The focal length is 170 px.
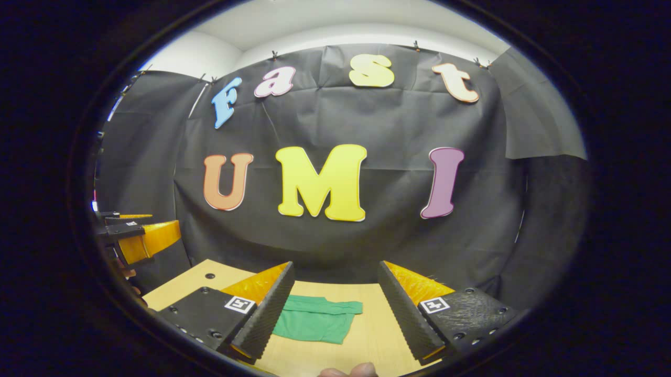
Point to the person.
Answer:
[366,372]

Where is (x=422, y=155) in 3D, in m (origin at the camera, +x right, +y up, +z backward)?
(0.312, 0.155, -0.541)

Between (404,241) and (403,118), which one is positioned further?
(404,241)

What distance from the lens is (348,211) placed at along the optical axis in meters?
0.608

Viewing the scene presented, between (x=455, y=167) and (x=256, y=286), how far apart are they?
0.690 metres

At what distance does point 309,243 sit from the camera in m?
0.646

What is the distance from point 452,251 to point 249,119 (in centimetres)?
115.4

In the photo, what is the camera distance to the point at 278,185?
2.091 feet

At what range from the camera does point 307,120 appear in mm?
603

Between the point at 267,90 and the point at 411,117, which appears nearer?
the point at 411,117

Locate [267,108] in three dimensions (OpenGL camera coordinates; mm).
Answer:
(-317, 435, -627)

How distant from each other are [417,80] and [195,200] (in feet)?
4.227

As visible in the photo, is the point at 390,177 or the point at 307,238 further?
the point at 307,238

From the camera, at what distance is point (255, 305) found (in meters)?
0.061

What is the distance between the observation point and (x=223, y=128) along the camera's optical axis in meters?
0.659

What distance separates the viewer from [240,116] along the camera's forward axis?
25.62 inches

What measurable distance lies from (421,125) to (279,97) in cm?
62.1

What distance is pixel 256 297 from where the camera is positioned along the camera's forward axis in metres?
0.074
